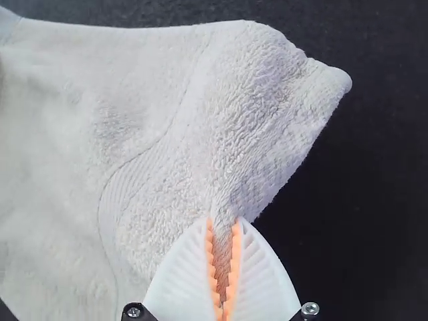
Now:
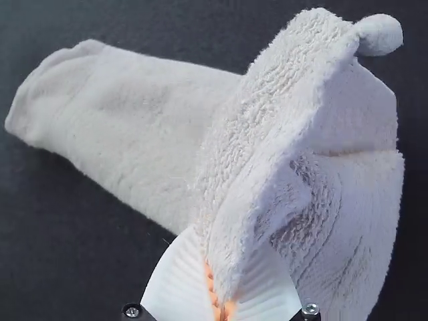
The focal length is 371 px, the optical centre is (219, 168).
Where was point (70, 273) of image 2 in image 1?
out of view
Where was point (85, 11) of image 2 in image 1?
out of view
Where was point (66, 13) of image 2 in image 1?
out of view
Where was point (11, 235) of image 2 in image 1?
out of view
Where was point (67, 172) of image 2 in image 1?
out of view
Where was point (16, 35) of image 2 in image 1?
out of view
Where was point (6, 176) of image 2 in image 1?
out of view
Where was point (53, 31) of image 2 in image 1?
out of view
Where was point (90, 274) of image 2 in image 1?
out of view
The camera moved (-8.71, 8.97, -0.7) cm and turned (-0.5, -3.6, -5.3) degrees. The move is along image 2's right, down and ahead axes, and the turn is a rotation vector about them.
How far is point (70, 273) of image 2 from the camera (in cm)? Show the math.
Match in image 1: out of view, so can't triangulate
Depth by eye ≈ 25.8 cm
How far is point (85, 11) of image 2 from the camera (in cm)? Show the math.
Match in image 1: out of view, so can't triangulate
Depth by eye ≈ 34.3 cm
